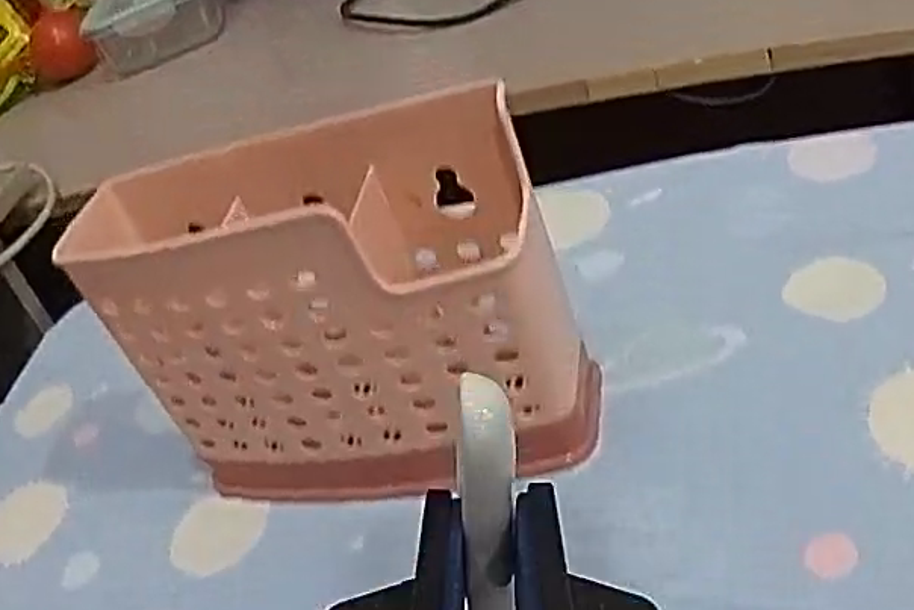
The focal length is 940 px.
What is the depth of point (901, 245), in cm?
41.5
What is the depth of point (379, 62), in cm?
67.8
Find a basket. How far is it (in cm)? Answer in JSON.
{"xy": [303, 292], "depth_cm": 32.8}
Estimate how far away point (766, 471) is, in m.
0.34
